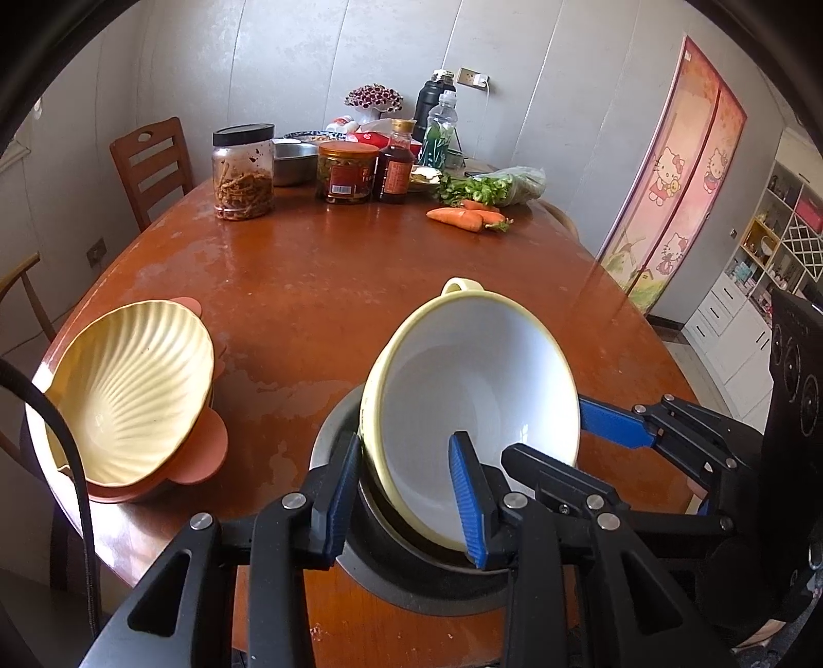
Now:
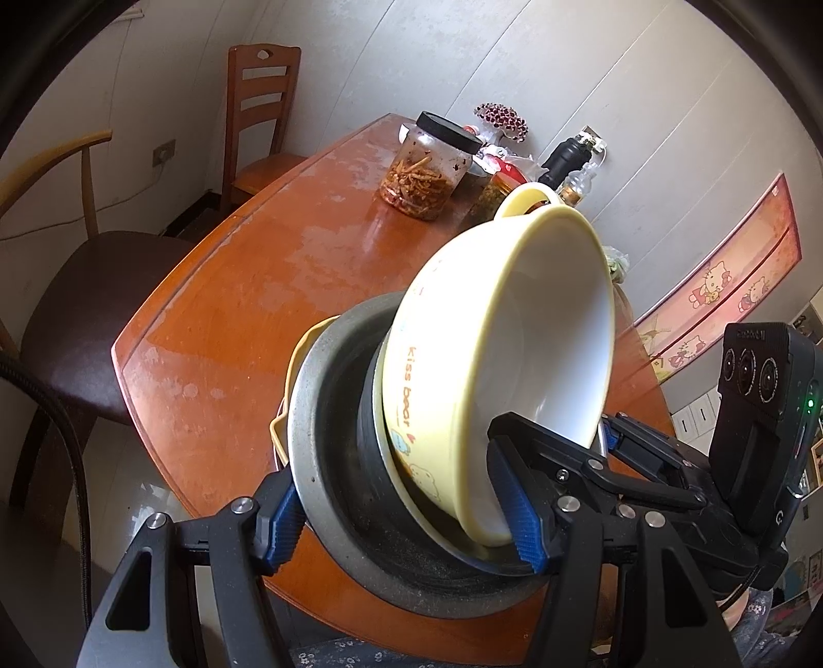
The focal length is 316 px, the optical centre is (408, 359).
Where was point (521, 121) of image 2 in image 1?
[389, 91]
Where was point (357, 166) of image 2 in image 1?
[205, 200]
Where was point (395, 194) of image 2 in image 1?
[220, 209]
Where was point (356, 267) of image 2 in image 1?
[169, 282]
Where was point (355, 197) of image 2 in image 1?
[195, 227]
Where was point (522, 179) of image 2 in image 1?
[387, 139]
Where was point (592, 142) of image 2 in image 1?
[453, 76]
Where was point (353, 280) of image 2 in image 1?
[164, 293]
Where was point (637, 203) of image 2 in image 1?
[550, 121]
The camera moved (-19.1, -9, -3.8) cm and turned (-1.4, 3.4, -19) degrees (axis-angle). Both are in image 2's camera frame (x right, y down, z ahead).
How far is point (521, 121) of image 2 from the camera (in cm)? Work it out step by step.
Match in image 1: (389, 91)
Lens distortion: too large to triangulate
Depth by eye ≈ 80.5 cm
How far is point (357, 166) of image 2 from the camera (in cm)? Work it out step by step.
Match in image 1: (205, 200)
Lens distortion: too large to triangulate
Depth by eye ≈ 44.1 cm
